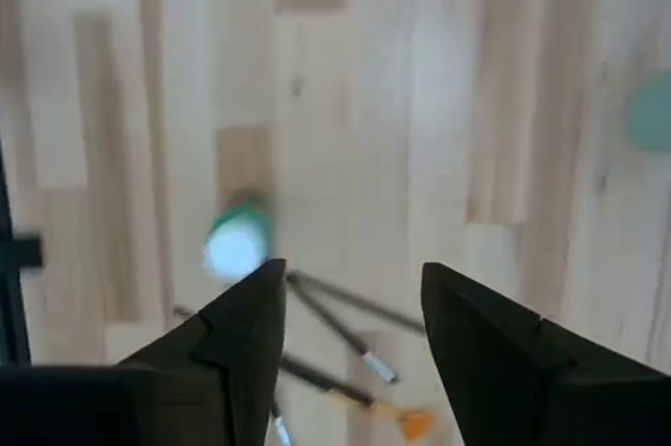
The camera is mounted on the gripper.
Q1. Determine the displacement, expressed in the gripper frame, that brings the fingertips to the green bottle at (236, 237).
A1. Move the gripper 0.049 meters left, 0.034 meters down and 0.098 meters forward.

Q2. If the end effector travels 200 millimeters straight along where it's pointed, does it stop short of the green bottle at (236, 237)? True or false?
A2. False.

